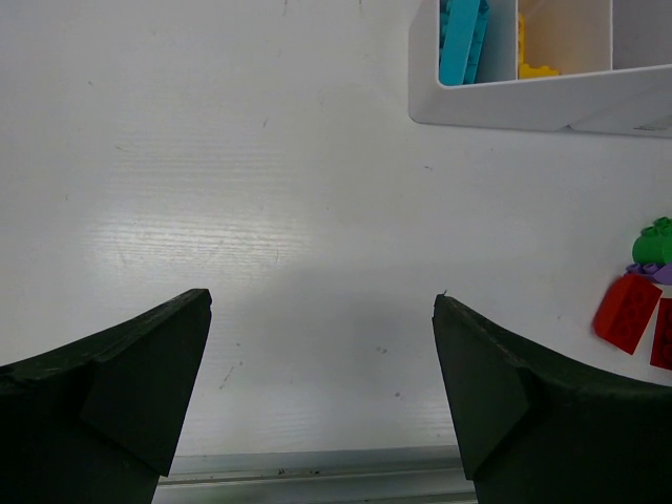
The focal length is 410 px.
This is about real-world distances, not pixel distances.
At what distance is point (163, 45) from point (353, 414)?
341mm

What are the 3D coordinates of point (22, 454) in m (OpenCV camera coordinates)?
(-0.048, 0.031, 0.063)

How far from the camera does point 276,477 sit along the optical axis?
334 millimetres

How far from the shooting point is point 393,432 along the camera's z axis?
345 mm

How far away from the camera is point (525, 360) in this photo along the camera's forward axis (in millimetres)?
84

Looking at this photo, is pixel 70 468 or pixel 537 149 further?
pixel 537 149

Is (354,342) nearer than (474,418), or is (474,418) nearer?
(474,418)

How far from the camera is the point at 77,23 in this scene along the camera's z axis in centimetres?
32.6

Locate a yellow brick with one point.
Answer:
[536,71]

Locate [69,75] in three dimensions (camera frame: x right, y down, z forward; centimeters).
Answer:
(-21.2, -14.4, 32.4)

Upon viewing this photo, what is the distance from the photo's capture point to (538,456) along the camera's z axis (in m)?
0.07

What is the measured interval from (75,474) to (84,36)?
0.36 meters

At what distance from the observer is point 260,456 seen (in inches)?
13.10

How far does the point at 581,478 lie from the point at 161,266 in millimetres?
320

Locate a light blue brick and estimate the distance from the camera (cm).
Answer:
(463, 43), 28.2 cm

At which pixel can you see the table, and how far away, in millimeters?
(263,211), 339 millimeters

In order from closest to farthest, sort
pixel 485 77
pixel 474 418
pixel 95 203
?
pixel 474 418
pixel 485 77
pixel 95 203

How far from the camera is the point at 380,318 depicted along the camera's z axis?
1.138ft

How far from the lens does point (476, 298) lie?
1.172 feet

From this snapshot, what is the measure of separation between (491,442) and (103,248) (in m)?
0.32
